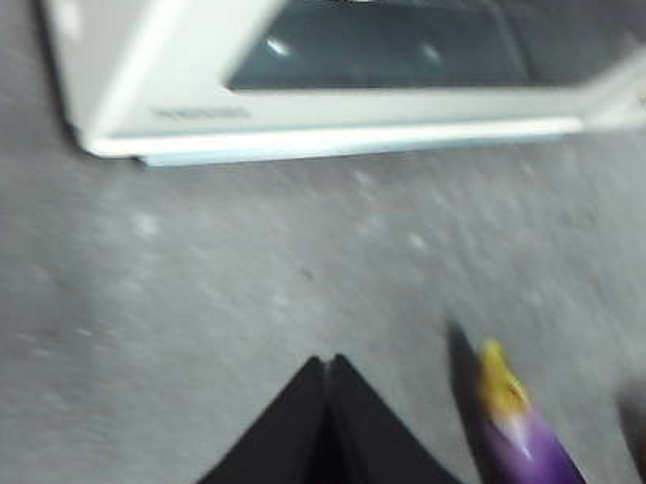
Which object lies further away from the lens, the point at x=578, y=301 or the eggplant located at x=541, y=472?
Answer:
the point at x=578, y=301
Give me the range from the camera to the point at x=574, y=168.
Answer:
47.4 centimetres
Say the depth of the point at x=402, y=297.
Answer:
36.8 centimetres
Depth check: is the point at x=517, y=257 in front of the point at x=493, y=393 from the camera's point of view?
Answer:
no
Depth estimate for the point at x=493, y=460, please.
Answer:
35.6 centimetres
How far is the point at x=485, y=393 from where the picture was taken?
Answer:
36.1 centimetres
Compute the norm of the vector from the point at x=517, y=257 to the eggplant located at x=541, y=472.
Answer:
12.1 centimetres
